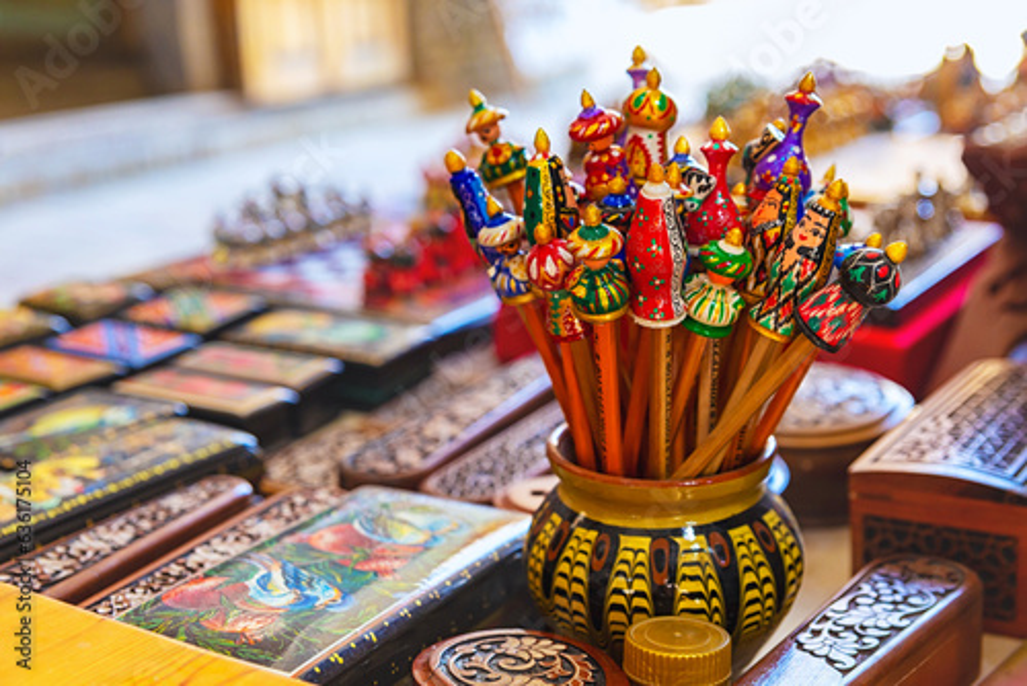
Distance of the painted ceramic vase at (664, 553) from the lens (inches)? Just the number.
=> 27.7
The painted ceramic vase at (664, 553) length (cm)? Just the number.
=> 10.3
